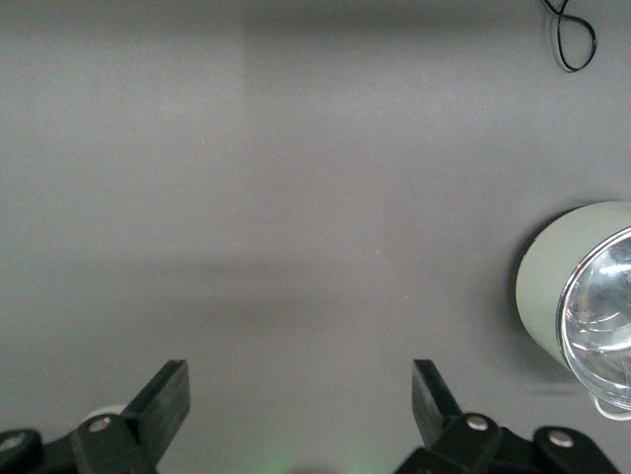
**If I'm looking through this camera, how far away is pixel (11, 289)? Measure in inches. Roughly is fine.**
about 25 inches

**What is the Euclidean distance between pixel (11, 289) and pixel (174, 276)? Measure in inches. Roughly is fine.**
about 11 inches

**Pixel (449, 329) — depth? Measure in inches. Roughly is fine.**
about 24 inches

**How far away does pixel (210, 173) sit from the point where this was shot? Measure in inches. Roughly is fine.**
about 23 inches

